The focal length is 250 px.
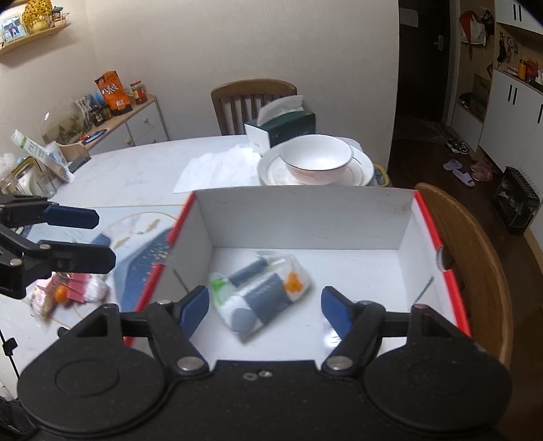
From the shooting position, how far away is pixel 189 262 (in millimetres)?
296

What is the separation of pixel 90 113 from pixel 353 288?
1.446 m

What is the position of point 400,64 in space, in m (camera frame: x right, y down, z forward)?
(1.407, -1.750, 1.936)

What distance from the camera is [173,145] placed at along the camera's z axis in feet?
2.260

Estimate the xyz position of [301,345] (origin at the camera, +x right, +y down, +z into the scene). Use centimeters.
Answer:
(4.0, 12.7, 26.2)

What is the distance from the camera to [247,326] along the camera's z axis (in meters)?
0.262

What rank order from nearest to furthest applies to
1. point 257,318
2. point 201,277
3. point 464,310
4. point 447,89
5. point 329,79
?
point 464,310 < point 257,318 < point 201,277 < point 329,79 < point 447,89

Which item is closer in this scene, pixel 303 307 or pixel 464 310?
pixel 464 310

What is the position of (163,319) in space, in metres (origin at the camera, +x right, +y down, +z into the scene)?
(-0.036, 0.031, 0.080)

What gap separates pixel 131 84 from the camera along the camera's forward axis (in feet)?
3.531

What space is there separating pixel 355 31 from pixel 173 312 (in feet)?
4.149

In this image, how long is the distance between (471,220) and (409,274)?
0.561 ft

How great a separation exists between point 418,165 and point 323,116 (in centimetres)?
110.4

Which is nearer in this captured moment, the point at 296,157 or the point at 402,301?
the point at 402,301

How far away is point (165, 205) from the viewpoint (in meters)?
0.478

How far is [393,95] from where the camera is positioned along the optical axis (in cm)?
100.7

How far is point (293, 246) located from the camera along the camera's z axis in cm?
35.6

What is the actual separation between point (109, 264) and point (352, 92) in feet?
4.137

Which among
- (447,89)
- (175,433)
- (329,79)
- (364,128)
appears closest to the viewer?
(175,433)

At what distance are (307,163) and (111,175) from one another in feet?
1.854

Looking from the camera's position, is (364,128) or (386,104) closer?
(386,104)

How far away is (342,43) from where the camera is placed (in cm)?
87.8

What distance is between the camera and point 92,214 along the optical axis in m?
0.195
